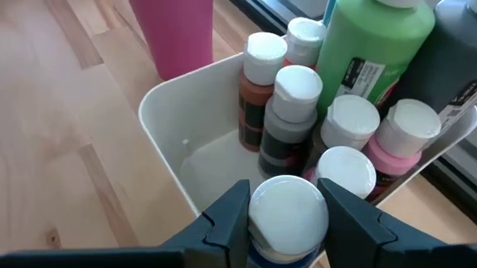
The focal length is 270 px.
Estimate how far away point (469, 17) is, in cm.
12.6
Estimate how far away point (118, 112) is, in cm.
25.7
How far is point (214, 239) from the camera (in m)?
0.06
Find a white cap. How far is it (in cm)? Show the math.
Position in the image: (410, 127)
Edge pixels: (384, 151), (429, 106)
Size in the image = sqrt((429 - 384)**2 + (151 - 106)**2) = 64 px
True size ~ 3.4 cm
Depth = focal length * true size / size in the image = 270 * 3.4 / 64 = 14.3 cm
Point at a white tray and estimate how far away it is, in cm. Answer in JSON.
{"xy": [188, 107], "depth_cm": 19.5}
